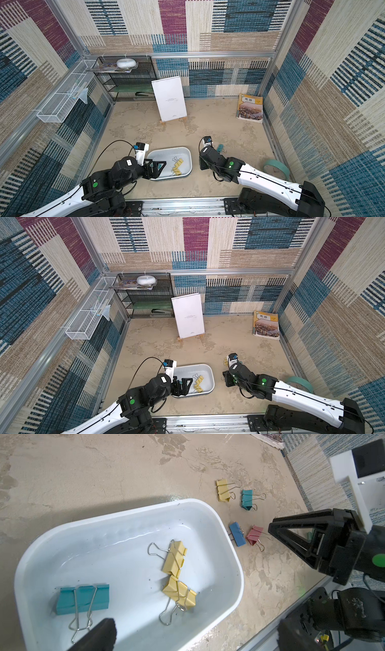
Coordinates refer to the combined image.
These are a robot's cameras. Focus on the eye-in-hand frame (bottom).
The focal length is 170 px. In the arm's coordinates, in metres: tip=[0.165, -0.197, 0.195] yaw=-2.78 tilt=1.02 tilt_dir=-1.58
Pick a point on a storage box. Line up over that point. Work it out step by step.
Storage box: pixel (120, 524)
Going straight down, the gripper lands at: (134, 621)
Offset right in the picture ≈ -0.042 m
Offset up in the picture ≈ 0.103 m
Picture right, in the arm's axes = (cos(yaw), sin(yaw)) = (cos(-2.78), sin(-2.78)) = (-0.935, -0.354)
Picture up, in the arm's axes = (-sin(yaw), cos(yaw)) = (0.354, -0.935)
Move = offset right × picture right + offset up × picture up = -0.042 × (-0.935, -0.354) + 0.103 × (0.354, -0.935) = (0.076, -0.081) m
Goal = tip + move = (0.165, -0.197) + (0.076, -0.081) = (0.241, -0.278) m
Length of the move = √(0.076² + (-0.081)²) = 0.111 m
Lined up already (within 0.02 m)? 0.111 ≥ 0.02, so no
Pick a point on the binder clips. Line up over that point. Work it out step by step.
Binder clips: pixel (174, 558)
Going straight down, the gripper lands at: (134, 621)
Offset right in the picture ≈ 0.044 m
Offset up in the picture ≈ 0.084 m
Picture right, in the arm's axes = (cos(yaw), sin(yaw)) = (cos(-2.78), sin(-2.78)) = (-0.935, -0.354)
Picture up, in the arm's axes = (-sin(yaw), cos(yaw)) = (0.354, -0.935)
Move = offset right × picture right + offset up × picture up = 0.044 × (-0.935, -0.354) + 0.084 × (0.354, -0.935) = (-0.011, -0.094) m
Goal = tip + move = (0.165, -0.197) + (-0.011, -0.094) = (0.154, -0.291) m
Length of the move = √((-0.011)² + (-0.094)²) = 0.095 m
Lined up already (within 0.02 m)? 0.095 ≥ 0.02, so no
